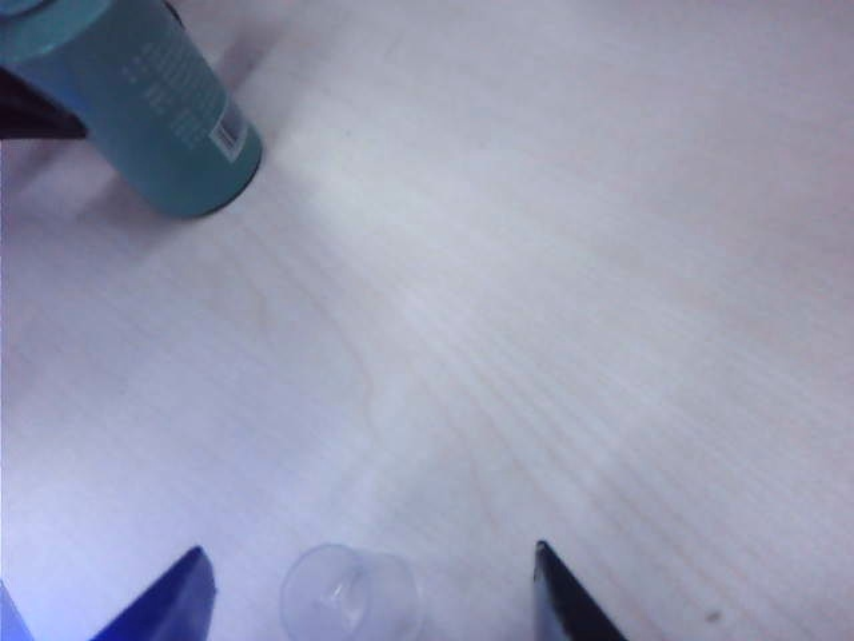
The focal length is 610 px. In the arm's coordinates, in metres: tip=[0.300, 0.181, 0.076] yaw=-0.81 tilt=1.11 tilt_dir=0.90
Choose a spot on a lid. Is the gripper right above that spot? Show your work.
Lid: at (348, 593)
Where the gripper would land: (455, 594)
Error right in the picture ≈ -0.025 m
Error up in the picture ≈ 0.001 m
Picture right, in the arm's axes = (cos(yaw), sin(yaw)) = (cos(-0.81), sin(-0.81)) = (0.689, -0.724)
Picture up, in the arm's axes = (-sin(yaw), cos(yaw)) = (0.724, 0.689)
Move = error right × picture right + error up × picture up = -0.025 × (0.689, -0.724) + 0.001 × (0.724, 0.689) = (-0.017, 0.019) m
Target = tip + move = (0.300, 0.181) + (-0.017, 0.019) = (0.283, 0.200) m
Length of the move = √((-0.017)² + 0.019²) = 0.025 m
Lined up (within 0.02 m)? 0.025 ≥ 0.02, so no
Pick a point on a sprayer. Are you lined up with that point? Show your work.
Sprayer: at (162, 114)
Where the gripper would land: (455, 594)
Error right in the picture ≈ -0.075 m
Error up in the picture ≈ 0.123 m
Picture right, in the arm's axes = (cos(yaw), sin(yaw)) = (cos(-0.81), sin(-0.81)) = (0.689, -0.724)
Picture up, in the arm's axes = (-sin(yaw), cos(yaw)) = (0.724, 0.689)
Move = error right × picture right + error up × picture up = -0.075 × (0.689, -0.724) + 0.123 × (0.724, 0.689) = (0.037, 0.139) m
Target = tip + move = (0.300, 0.181) + (0.037, 0.139) = (0.337, 0.320) m
Length of the move = √(0.037² + 0.139²) = 0.144 m
Lined up (within 0.02 m)? 0.144 ≥ 0.02, so no
